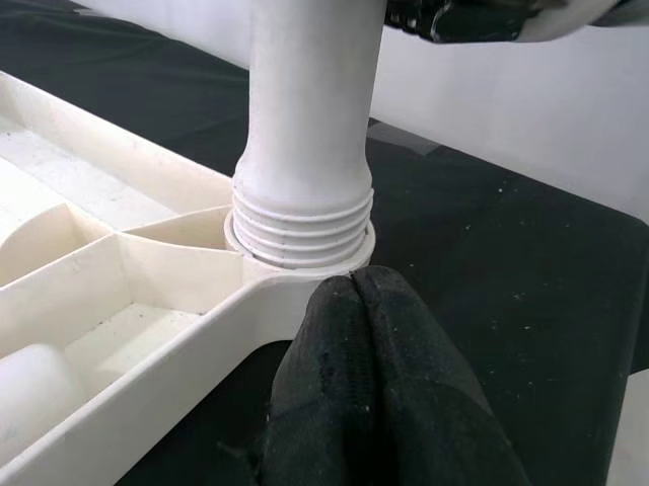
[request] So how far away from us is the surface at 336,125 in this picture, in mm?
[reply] 135 mm
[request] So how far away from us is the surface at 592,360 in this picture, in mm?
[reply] 195 mm
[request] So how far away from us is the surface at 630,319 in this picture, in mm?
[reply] 219 mm
